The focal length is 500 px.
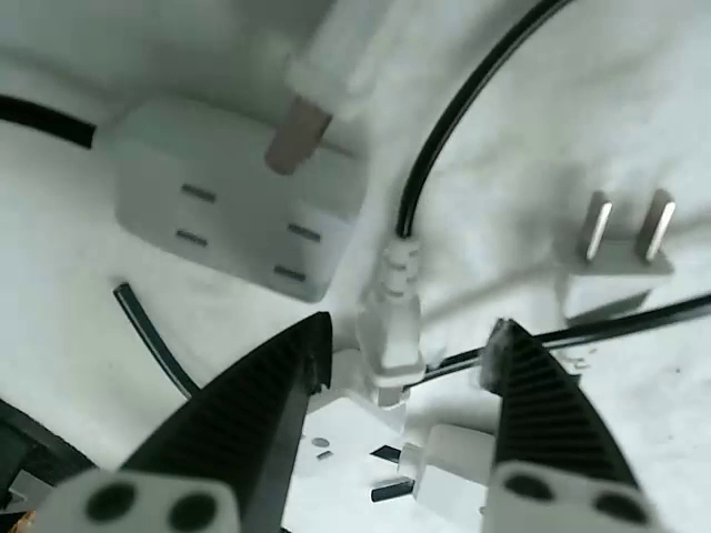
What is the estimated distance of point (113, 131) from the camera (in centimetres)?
11.0

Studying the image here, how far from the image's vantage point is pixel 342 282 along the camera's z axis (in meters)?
0.132

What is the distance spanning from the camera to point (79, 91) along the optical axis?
105 mm

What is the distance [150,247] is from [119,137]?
0.044m

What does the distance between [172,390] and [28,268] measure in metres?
0.063

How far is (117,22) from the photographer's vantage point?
0.310 ft

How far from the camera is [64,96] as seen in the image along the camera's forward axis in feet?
0.348

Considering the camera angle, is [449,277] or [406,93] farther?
[449,277]

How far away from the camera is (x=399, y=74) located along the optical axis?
9.4cm

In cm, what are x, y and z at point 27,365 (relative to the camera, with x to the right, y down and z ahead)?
(-12.2, 3.6, 18.1)

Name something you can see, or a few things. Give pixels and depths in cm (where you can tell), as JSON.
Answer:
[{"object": "loose plug", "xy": [617, 279], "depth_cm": 10.4}, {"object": "outlet block", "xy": [239, 212], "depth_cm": 9.8}, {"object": "black cable", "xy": [444, 124]}]

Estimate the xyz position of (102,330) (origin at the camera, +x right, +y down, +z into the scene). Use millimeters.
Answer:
(-84, 20, 160)

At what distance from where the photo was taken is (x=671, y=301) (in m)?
0.121

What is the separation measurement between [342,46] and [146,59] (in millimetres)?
46

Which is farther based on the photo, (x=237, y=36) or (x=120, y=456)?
(x=120, y=456)

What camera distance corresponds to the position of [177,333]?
0.156 metres

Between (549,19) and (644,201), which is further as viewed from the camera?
(644,201)

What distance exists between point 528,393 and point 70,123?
0.108 meters
